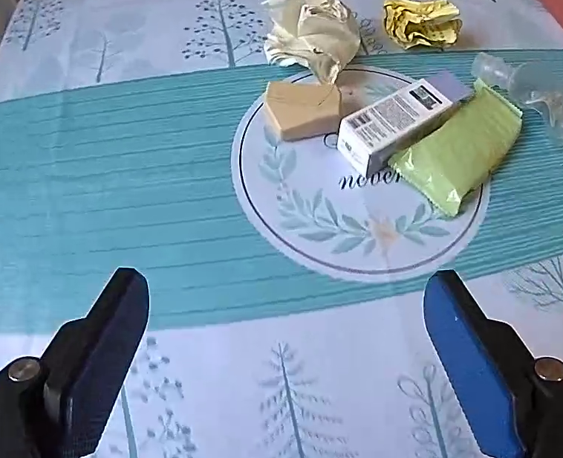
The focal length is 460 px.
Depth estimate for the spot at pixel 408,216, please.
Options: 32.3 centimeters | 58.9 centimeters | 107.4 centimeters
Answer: 32.3 centimeters
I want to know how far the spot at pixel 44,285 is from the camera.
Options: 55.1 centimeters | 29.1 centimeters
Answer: 29.1 centimeters
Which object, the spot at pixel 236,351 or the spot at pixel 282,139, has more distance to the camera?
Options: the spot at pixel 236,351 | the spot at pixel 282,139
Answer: the spot at pixel 282,139
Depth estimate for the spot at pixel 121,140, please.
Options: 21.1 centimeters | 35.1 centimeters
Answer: 35.1 centimeters
